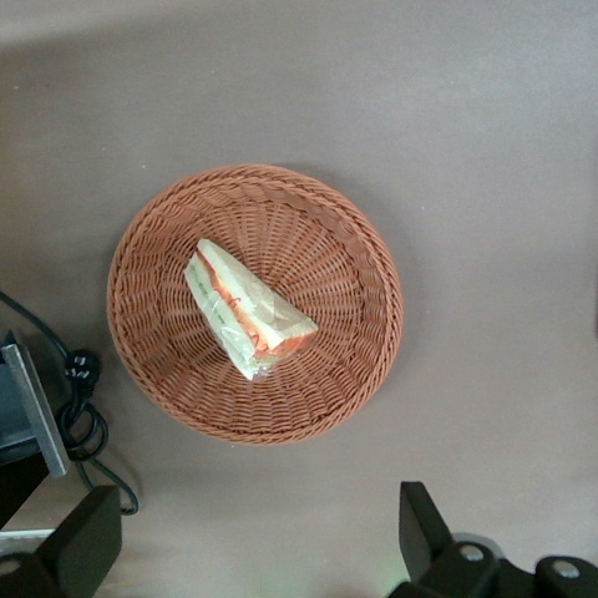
Question: The round reddish-brown wicker basket near (339, 374): how wide? Measure in mm. Number only.
Answer: 291

Question: From the camera, how far is the round reddish-brown wicker basket near (339, 374)? Measure in mm. Number only.
Answer: 533

Question: Depth reading at the sandwich near (246, 310)? Measure in mm. Number only.
Answer: 460

